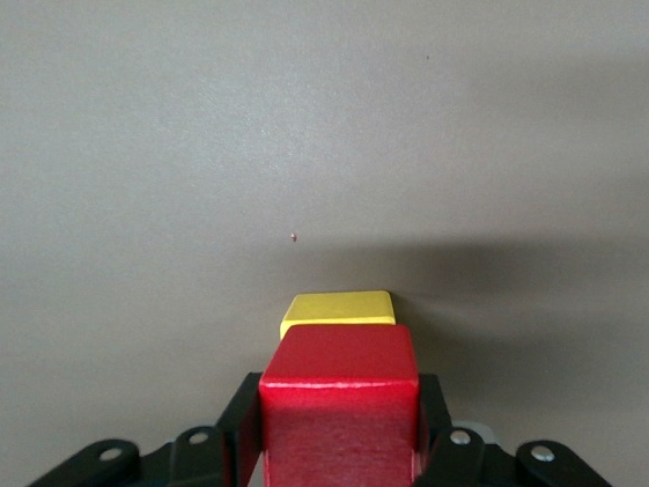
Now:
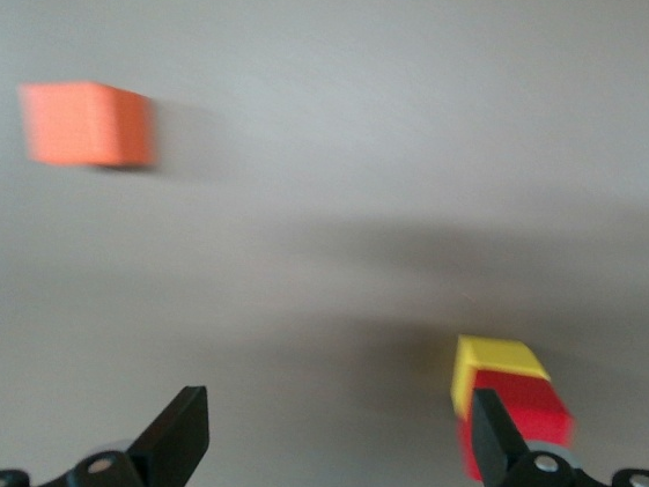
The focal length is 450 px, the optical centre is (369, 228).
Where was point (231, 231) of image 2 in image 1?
out of view
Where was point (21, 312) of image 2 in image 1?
out of view
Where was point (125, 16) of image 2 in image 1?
out of view
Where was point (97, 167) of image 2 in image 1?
out of view
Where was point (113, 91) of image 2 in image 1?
out of view
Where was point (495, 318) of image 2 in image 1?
[337, 263]
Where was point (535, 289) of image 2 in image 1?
[384, 213]
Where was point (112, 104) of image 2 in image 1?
out of view
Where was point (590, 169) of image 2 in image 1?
[427, 31]
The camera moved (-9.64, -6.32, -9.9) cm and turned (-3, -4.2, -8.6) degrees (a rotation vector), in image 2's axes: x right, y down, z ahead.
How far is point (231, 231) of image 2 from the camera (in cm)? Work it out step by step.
Match in image 1: out of view, so can't triangulate
Depth: about 34.1 cm
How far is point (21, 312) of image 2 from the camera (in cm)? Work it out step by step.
Match in image 1: out of view, so can't triangulate
Depth: about 36.2 cm
